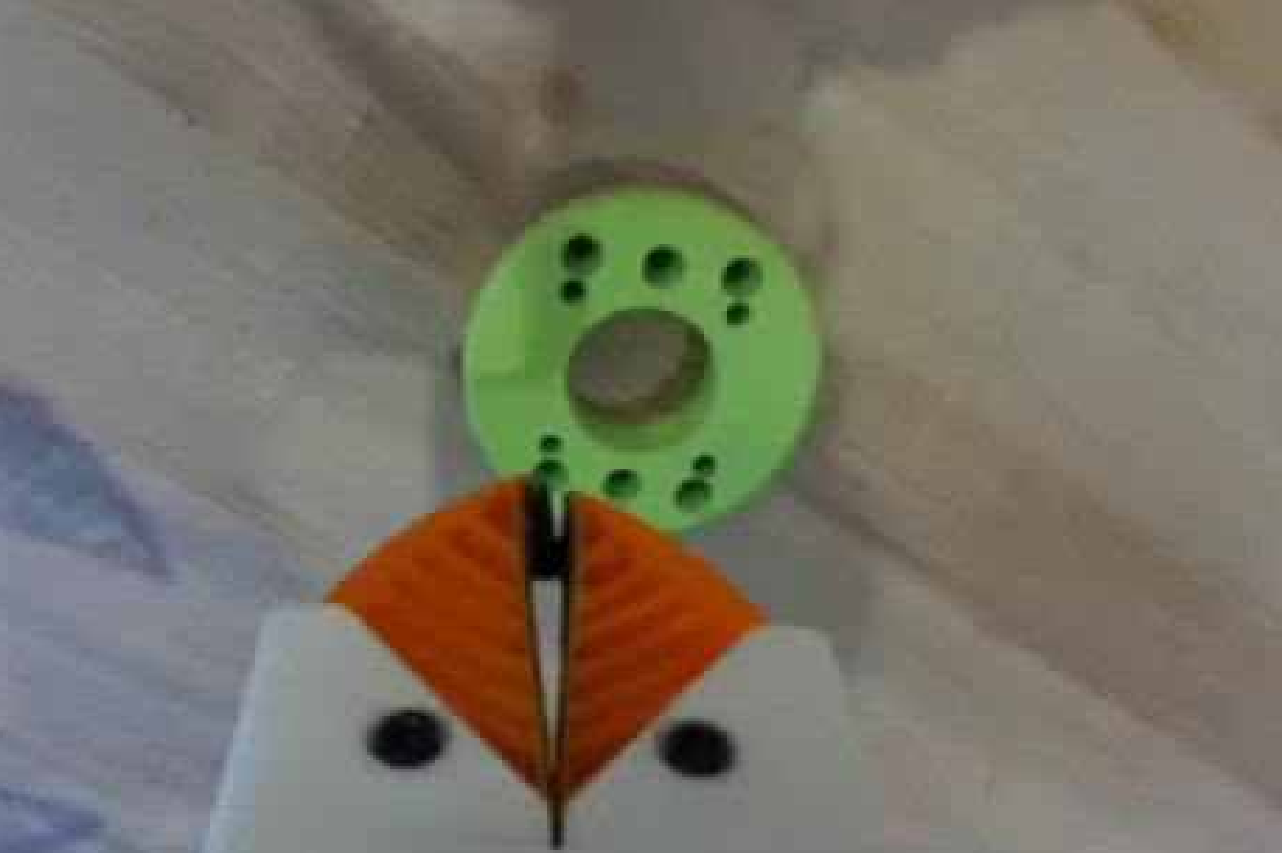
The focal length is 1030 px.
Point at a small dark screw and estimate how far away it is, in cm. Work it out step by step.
Pixel: (408, 736)
Edge pixels: (368, 739), (447, 739)
Span in the image = 447 - 368 = 79 px
Physical span ≈ 1.1 cm
Depth = focal length × physical span / span in the image = 1030 × 1.1 / 79 = 14.3 cm
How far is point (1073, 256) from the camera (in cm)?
26.0
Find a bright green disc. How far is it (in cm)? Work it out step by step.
Pixel: (632, 251)
Edge pixels: (481, 294), (812, 408)
Span in the image = √((812 - 481)² + (408 - 294)²) = 350 px
Physical span ≈ 8.7 cm
Depth = focal length × physical span / span in the image = 1030 × 8.7 / 350 = 25.6 cm
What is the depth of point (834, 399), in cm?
27.7
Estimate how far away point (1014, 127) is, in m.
0.246
